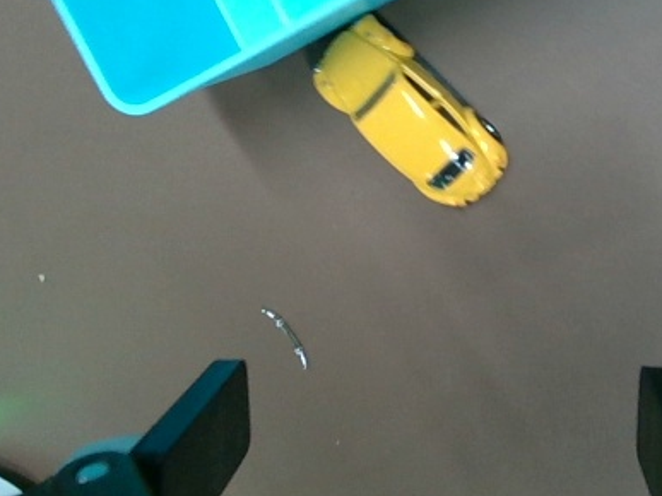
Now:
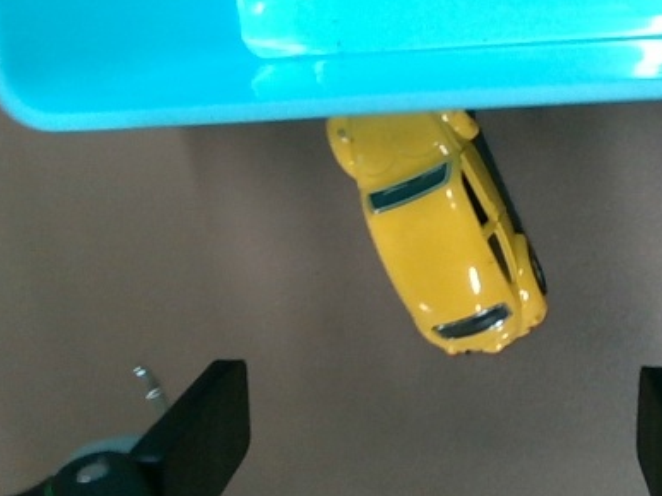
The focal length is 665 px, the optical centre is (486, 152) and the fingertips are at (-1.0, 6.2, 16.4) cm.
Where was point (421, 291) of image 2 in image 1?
[411, 162]
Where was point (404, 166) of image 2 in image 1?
[369, 86]
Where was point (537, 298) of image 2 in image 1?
[496, 145]
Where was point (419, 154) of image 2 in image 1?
[375, 74]
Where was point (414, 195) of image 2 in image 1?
[379, 99]
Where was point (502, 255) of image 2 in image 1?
[452, 118]
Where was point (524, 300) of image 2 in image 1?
[484, 147]
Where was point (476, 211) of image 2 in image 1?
[422, 94]
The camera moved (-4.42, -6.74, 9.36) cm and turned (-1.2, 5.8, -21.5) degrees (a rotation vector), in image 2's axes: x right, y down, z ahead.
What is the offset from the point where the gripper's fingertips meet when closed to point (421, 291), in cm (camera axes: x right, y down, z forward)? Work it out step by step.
In image 1: (411, 162)
Lens distortion: small
With the camera's turn undone = (411, 162) rotated by (1.2, -5.8, 21.5) degrees = (348, 107)
Parallax in y = 107 - 291 = -184 px
Pixels from centre = 107 - 152 = -45 px
Depth = (focal length * move down - pixels from centre * move ahead) / parallax = (665 * (-6.74) - (-45) * 9.36) / (-184) = (-4482.1 - (-421.2)) / (-184) = -4060.9 / (-184) = 22.1 cm
Right of the camera = (x - centre x) * depth / focal length = (421 - 486) * 22.1 / 665 = -2.2 cm
Down from the camera = (y - centre y) * depth / focal length = (291 - 152) * 22.1 / 665 = 4.6 cm
Offset = (right, down, depth) - fingertips = (-2.2, 4.6, 22.1) - (-1.0, 6.2, 16.4) = (-1.2, -1.6, 5.7) cm
Would closing now pinch that exact spot? no
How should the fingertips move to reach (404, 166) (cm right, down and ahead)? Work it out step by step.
In image 1: (369, 86)
Lens distortion: small
With the camera's turn undone = (369, 86) rotated by (1.2, -5.8, 21.5) degrees = (335, 19)
Parallax in y = 19 - 166 = -147 px
Pixels from centre = 19 - 152 = -133 px
Depth = (focal length * move down - pixels from centre * move ahead) / parallax = (665 * (-6.74) - (-133) * 9.36) / (-147) = (-4482.1 - (-1244.88)) / (-147) = -3237.22 / (-147) = 22.0 cm
Right of the camera = (x - centre x) * depth / focal length = (404 - 486) * 22.0 / 665 = -2.7 cm
Down from the camera = (y - centre y) * depth / focal length = (166 - 152) * 22.0 / 665 = 0.5 cm
Offset = (right, down, depth) - fingertips = (-2.7, 0.5, 22.0) - (-1.0, 6.2, 16.4) = (-1.7, -5.7, 5.6) cm
Would closing now pinch that exact spot? no
